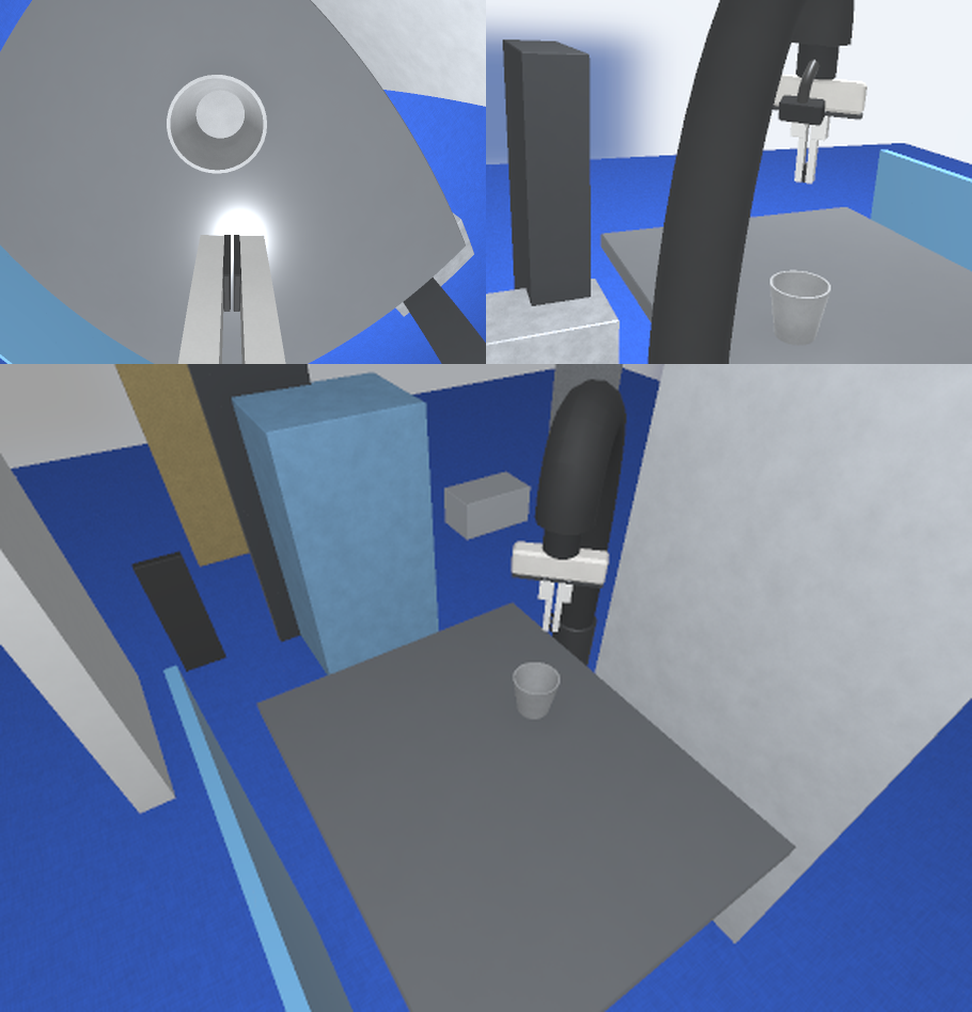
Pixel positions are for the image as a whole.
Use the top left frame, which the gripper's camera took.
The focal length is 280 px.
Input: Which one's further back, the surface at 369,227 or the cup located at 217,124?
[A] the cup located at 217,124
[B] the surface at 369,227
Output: [B] the surface at 369,227
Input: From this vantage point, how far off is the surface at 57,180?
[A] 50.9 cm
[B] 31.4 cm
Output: [B] 31.4 cm
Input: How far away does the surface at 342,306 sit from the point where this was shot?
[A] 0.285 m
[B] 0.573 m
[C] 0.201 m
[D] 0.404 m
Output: [D] 0.404 m
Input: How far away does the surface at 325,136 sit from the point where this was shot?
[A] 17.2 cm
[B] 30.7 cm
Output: [B] 30.7 cm
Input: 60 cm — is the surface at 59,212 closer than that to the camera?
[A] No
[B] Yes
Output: [B] Yes
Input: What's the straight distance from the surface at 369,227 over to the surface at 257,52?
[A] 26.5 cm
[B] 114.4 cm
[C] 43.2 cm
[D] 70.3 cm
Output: [A] 26.5 cm
